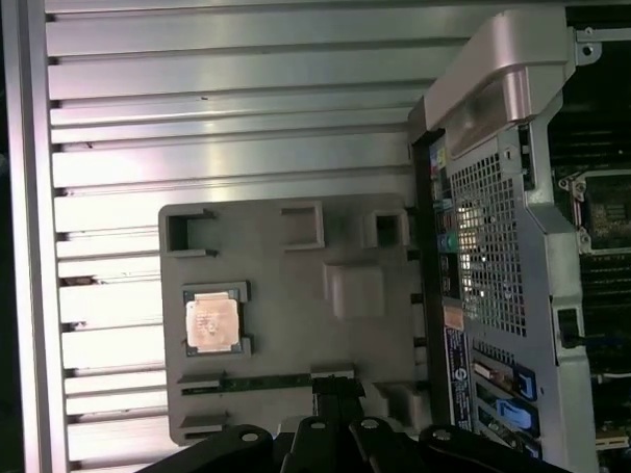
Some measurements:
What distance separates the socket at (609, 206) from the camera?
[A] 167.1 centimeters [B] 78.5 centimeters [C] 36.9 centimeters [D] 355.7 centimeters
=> [C] 36.9 centimeters
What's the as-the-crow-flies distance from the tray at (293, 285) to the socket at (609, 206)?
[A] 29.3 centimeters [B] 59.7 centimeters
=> [A] 29.3 centimeters
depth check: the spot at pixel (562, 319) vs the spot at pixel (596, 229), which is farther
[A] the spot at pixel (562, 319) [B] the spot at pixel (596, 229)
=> [B] the spot at pixel (596, 229)
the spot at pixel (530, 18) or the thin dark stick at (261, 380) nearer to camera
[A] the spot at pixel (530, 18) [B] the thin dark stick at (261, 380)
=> [A] the spot at pixel (530, 18)
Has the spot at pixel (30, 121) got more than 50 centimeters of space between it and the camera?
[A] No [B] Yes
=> [A] No
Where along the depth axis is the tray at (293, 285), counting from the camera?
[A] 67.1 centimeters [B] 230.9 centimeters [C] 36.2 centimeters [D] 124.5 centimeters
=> [C] 36.2 centimeters
